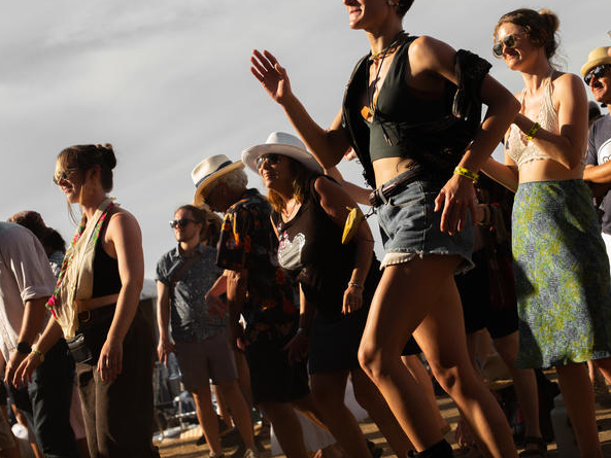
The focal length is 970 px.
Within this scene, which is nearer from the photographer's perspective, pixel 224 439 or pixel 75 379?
pixel 75 379

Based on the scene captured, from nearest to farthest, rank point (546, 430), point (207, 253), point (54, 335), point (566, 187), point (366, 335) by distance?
point (366, 335), point (566, 187), point (54, 335), point (546, 430), point (207, 253)

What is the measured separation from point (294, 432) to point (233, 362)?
9.98 ft

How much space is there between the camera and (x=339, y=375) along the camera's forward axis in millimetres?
5556

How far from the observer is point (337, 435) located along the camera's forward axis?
18.8 ft

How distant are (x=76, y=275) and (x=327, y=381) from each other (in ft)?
5.01

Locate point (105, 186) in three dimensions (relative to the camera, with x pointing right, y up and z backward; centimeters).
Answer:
(-118, 25, -577)

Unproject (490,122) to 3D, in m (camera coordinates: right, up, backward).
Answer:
(0.71, 0.41, -3.69)

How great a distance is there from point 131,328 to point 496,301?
2.44m

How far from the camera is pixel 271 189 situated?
5.90m

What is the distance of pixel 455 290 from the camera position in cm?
418

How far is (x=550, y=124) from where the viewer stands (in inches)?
186

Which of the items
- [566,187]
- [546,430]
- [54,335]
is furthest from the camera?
[546,430]

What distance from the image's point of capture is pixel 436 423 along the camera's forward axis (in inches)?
156

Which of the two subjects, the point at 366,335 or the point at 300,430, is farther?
the point at 300,430

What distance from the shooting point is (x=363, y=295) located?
17.6 ft

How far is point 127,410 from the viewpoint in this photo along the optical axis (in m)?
5.34

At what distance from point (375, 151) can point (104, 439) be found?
2.43 meters

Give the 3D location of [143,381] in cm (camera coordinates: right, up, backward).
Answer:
(-89, -84, -542)

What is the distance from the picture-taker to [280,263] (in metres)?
5.80

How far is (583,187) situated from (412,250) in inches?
58.3

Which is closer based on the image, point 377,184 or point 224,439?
point 377,184

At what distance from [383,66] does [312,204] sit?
1814 millimetres
